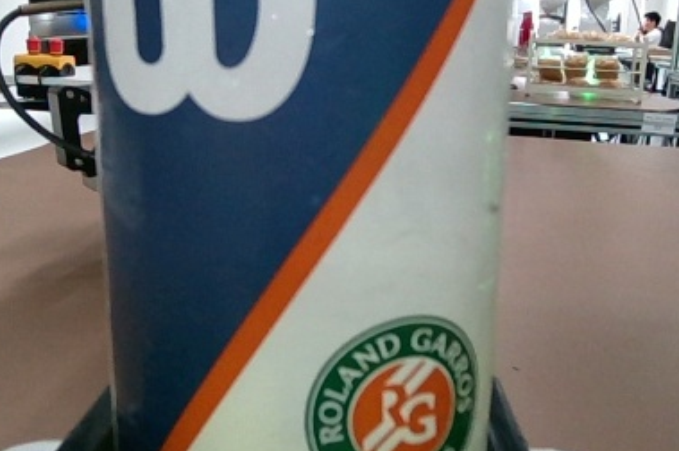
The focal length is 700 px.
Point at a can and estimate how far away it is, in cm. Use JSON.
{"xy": [310, 178], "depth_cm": 9.1}
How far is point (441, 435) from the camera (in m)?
0.105
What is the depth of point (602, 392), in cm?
34.6
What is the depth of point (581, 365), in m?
0.373
